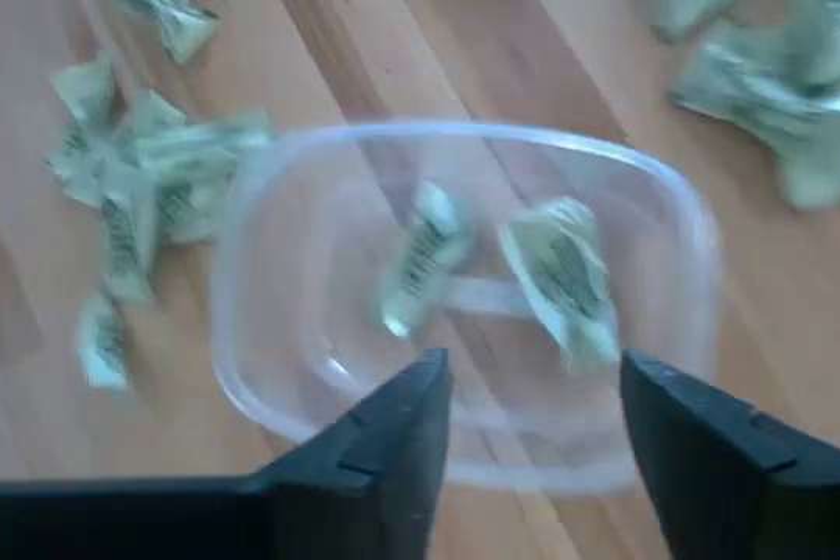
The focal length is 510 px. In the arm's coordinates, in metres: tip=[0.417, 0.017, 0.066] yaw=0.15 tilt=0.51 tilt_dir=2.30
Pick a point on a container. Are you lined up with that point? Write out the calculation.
Container: pixel (307, 352)
Where the gripper would land: (581, 346)
Error right in the image ≈ -0.110 m
Error up in the image ≈ -0.005 m
Image right, in the arm's axes = (cos(yaw), sin(yaw)) = (cos(0.15), sin(0.15)) = (0.989, 0.149)
Image up, in the arm's axes = (-sin(yaw), cos(yaw)) = (-0.149, 0.989)
Move = error right × image right + error up × image up = -0.110 × (0.989, 0.149) + (-0.005) × (-0.149, 0.989) = (-0.108, -0.021) m
New position = tip + move = (0.417, 0.017) + (-0.108, -0.021) = (0.309, -0.004) m
Distance to move = √((-0.108)² + (-0.021)²) = 0.110 m
Lined up (within 0.02 m)? 0.110 ≥ 0.02, so no
